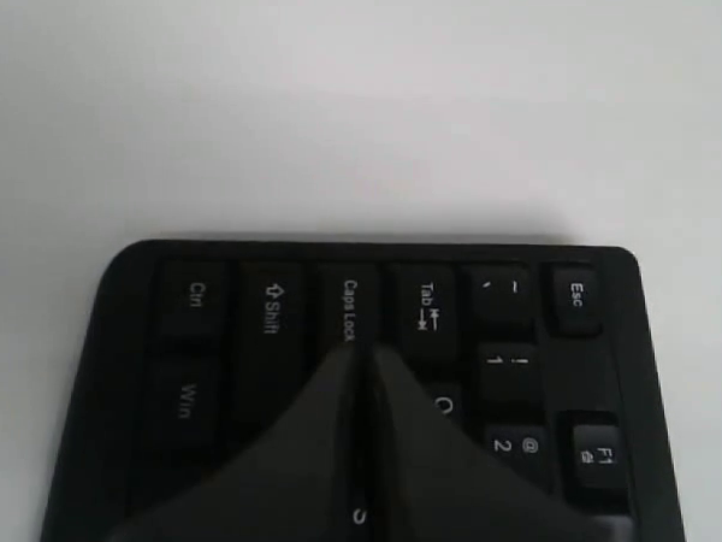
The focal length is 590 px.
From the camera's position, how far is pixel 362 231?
17.3cm

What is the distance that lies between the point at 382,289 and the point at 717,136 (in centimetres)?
13.0

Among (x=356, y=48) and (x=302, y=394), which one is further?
(x=356, y=48)

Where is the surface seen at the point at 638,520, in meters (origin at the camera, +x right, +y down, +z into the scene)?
(0.062, 0.056, 0.137)

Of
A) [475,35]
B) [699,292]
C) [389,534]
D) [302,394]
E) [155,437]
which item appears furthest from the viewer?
[475,35]

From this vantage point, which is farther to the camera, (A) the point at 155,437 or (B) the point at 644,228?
(B) the point at 644,228

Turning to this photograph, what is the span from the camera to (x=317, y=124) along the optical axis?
0.182 metres

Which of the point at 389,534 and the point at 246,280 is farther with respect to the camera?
the point at 246,280

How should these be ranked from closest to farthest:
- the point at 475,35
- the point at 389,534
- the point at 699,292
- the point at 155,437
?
the point at 389,534, the point at 155,437, the point at 699,292, the point at 475,35

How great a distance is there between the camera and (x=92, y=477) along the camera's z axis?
0.440 ft

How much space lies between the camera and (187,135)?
17.7 cm

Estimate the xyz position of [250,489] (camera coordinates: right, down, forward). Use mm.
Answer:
(-12, 24, 67)

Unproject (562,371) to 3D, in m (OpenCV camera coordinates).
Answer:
(0.049, 0.024, 0.147)

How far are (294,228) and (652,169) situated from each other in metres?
0.114

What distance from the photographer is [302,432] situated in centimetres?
8.2

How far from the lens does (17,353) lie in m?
0.153

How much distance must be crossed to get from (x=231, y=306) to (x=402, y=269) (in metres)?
0.043

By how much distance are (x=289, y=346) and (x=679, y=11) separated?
0.183 meters

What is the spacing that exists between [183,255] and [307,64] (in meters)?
0.078

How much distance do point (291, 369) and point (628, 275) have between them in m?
0.091

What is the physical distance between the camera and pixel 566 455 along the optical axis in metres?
0.140

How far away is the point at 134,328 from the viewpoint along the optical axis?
0.144m

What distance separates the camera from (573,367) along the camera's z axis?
0.483 feet
